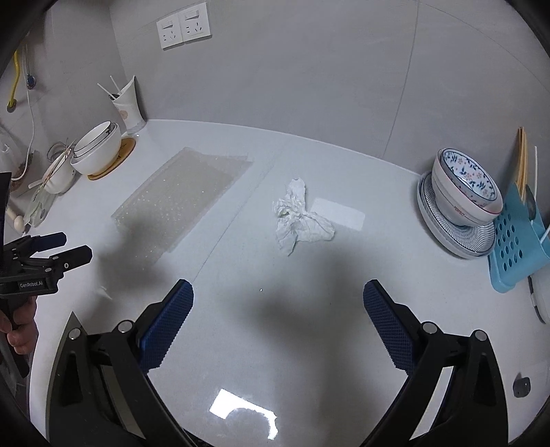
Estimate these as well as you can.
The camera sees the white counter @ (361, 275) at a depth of 259 mm.
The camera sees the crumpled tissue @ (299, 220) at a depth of 290 mm.
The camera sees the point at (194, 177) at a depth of 377 mm.
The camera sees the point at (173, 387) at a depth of 178 mm.
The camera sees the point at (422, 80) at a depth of 226 mm.
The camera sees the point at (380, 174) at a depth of 366 mm.
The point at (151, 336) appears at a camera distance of 63 mm.
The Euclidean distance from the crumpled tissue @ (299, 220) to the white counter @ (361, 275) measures 112 mm.
